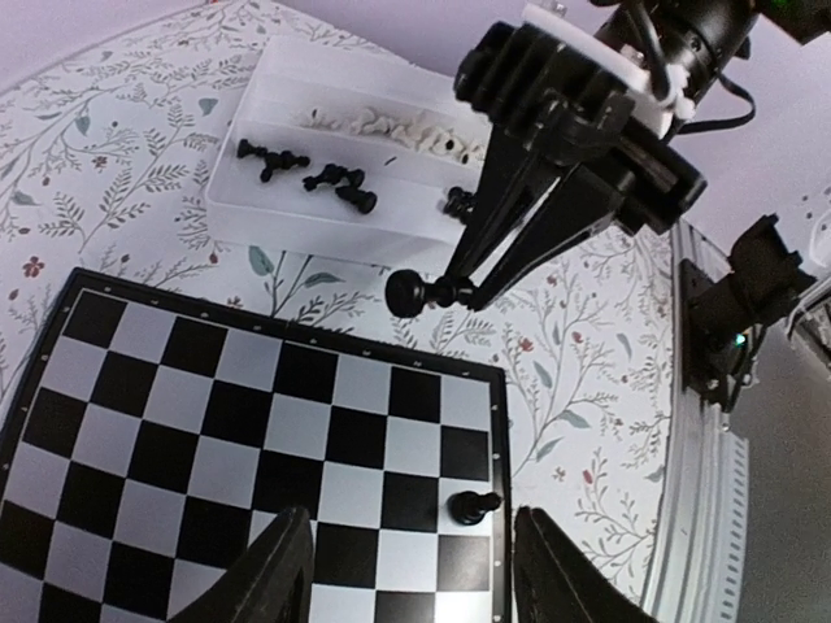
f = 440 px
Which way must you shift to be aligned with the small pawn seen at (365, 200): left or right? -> Hmm, left.
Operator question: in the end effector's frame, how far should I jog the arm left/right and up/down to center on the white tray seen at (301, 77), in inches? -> To line the gripper up with the white tray seen at (301, 77) in its own frame, it should move 4.5 inches left and 4.9 inches up.
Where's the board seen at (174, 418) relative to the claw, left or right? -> That's left.
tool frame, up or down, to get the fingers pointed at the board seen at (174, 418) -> For pointing at the board seen at (174, 418), the required vertical shift in the gripper's own frame is down.
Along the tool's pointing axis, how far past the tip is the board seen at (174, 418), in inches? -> Close to 3.5 inches.
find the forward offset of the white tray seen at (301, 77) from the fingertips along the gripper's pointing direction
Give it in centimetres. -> 39.8 centimetres in the pointing direction.
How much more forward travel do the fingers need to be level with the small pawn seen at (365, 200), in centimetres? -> Around 26.8 centimetres to go.
